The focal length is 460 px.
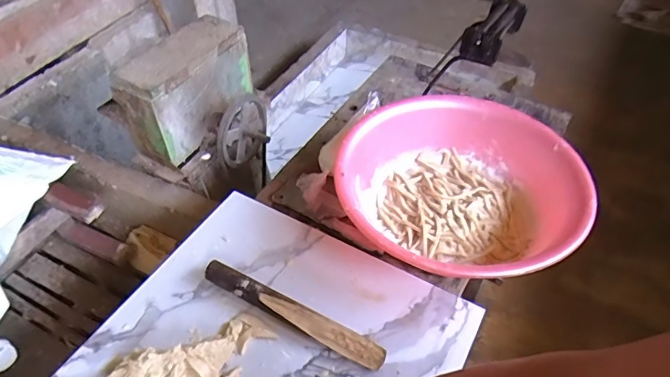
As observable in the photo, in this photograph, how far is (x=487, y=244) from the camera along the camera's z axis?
813 mm

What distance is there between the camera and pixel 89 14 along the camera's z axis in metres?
1.792

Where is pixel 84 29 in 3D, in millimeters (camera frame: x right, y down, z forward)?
(-970, -613, 1794)

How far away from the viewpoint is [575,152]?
0.800 metres

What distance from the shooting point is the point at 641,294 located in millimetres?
1726

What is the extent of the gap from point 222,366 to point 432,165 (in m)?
0.541

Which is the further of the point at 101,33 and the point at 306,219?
the point at 101,33

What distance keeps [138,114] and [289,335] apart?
0.683 metres

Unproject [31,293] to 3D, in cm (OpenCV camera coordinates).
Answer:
(-77.4, 26.9, 118.3)

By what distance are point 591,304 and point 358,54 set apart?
69.33 inches

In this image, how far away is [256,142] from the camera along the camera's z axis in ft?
4.142

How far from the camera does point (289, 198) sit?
87.5cm

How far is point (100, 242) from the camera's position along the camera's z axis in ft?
3.972

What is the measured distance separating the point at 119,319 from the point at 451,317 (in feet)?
1.678

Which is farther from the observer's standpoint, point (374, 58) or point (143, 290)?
point (374, 58)

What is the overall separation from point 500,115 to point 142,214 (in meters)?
0.913

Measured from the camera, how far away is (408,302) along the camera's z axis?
728mm

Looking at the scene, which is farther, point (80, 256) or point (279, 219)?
point (80, 256)

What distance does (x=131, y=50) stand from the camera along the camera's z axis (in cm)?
190.4

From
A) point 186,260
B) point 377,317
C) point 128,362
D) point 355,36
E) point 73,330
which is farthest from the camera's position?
point 355,36

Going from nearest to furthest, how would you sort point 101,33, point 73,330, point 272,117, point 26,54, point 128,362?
point 128,362 < point 73,330 < point 26,54 < point 101,33 < point 272,117

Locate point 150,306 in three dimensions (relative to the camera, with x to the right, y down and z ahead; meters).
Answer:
(-0.291, 0.186, 0.732)

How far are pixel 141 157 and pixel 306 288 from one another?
0.705 m
